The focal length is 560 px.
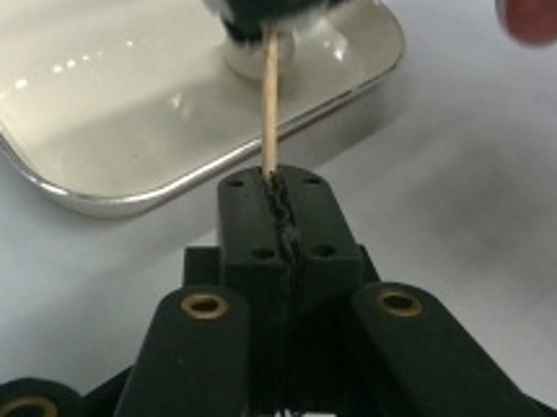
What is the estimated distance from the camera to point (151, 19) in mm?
209

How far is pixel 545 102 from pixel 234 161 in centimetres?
14.4

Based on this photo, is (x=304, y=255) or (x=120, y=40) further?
(x=120, y=40)

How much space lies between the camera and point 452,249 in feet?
0.612

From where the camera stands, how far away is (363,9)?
22.1cm

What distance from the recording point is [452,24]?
25.8cm

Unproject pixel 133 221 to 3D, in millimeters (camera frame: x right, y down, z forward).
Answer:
(-43, 4, 161)

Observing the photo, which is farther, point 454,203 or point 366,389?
point 454,203

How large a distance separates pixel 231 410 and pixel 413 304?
30 mm

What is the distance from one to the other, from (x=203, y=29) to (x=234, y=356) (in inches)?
6.86

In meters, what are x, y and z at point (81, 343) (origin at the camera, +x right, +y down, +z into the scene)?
(-0.050, 0.034, 0.138)

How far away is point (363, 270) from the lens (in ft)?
0.273

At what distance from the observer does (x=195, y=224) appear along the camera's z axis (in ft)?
0.545

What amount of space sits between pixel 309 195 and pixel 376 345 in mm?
34

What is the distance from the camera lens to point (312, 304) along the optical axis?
78mm

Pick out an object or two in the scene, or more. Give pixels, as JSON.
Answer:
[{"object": "wooden skewer", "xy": [270, 102]}]

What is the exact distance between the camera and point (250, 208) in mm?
92

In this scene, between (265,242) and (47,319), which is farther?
(47,319)
